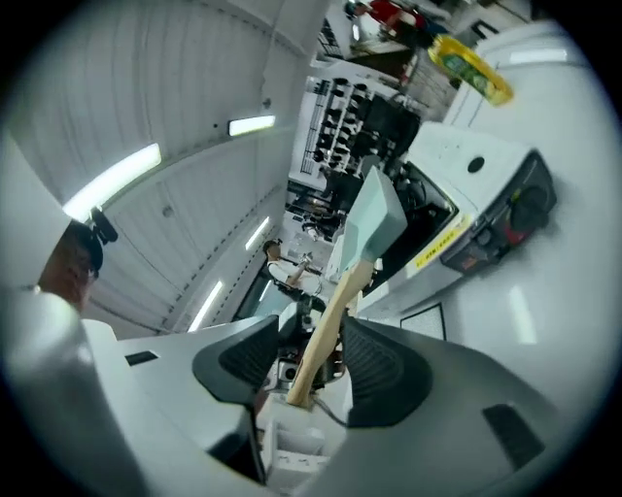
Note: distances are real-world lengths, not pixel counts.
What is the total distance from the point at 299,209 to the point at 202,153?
2.680m

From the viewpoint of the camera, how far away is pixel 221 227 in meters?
2.655

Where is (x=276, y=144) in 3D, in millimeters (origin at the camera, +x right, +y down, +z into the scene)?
(-814, -2421, 3028)

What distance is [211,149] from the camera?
1.629 m

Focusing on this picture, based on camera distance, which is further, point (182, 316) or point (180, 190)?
point (182, 316)

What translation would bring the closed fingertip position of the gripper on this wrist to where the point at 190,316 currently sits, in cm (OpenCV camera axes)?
(-247.9, 141.3, 227.5)

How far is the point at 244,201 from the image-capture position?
3.077 m

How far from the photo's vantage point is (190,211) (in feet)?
5.890

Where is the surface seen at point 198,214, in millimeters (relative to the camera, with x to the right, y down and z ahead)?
(-1784, -516, 1987)

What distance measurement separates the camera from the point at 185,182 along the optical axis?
4.958 feet

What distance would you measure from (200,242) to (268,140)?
249.7cm

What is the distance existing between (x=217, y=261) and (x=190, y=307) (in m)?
1.096

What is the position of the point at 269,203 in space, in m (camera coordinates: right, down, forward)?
(-1.135, -1.186, 3.884)

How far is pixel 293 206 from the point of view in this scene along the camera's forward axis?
3.937 meters

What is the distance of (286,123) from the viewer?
2.840 metres

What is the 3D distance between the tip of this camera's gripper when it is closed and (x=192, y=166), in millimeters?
2393

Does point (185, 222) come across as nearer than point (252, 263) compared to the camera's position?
Yes

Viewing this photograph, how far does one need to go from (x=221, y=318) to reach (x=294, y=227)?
10.912 ft

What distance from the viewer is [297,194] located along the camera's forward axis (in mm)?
3925

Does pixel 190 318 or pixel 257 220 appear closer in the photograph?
pixel 190 318

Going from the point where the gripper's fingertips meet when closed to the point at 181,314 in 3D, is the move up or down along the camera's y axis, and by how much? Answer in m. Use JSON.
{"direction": "down", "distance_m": 1.143}

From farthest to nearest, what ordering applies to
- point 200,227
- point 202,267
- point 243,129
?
point 202,267
point 200,227
point 243,129

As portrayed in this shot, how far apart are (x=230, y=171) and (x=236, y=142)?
1.690 feet

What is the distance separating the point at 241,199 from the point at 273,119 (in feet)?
5.682

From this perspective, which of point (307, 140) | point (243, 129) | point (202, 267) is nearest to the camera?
point (243, 129)

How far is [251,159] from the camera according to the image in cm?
260.2
